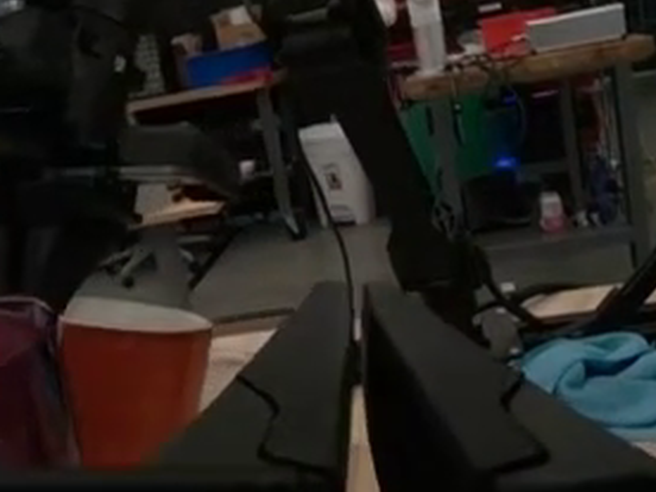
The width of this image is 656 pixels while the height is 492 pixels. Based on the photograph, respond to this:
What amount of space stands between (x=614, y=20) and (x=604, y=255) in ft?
3.201

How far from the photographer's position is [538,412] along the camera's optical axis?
7.0 cm

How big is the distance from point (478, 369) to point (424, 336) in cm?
1.0

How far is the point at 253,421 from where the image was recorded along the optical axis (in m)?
0.066

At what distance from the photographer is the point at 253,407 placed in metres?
0.070

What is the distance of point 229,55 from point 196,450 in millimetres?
4502

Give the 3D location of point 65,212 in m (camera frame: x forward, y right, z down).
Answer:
(0.343, -0.119, -0.015)

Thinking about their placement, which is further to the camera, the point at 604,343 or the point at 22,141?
the point at 604,343

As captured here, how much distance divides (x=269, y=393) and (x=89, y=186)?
0.941 ft

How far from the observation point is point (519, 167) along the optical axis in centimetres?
321.9

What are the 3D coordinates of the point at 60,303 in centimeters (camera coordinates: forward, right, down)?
(35.1, -12.3, 2.6)

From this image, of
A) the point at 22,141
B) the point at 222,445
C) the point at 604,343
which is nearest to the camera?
the point at 222,445

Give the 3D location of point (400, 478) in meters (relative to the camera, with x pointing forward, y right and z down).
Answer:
(0.088, 0.008, 0.026)

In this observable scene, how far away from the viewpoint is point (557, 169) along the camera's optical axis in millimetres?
3226

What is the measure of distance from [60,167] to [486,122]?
3.027m

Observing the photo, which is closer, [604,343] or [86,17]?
[86,17]

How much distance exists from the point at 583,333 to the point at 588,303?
0.113 meters

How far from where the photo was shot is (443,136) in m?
2.400

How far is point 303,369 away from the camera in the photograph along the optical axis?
78 millimetres

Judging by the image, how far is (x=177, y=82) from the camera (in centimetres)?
452.2

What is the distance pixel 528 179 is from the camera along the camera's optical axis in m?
3.221

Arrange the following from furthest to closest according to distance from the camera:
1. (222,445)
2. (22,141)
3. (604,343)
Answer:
(604,343)
(22,141)
(222,445)
